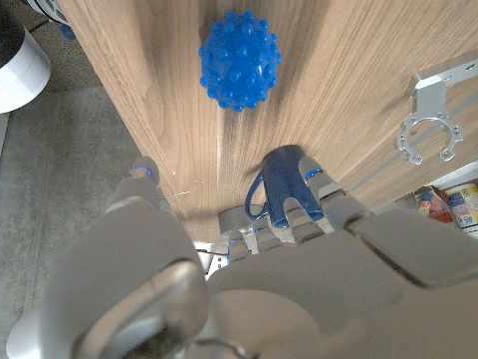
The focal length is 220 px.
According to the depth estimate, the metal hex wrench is 24.9 cm from the camera.
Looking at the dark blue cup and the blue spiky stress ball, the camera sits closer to the blue spiky stress ball.
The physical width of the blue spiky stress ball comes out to 5.7 cm.
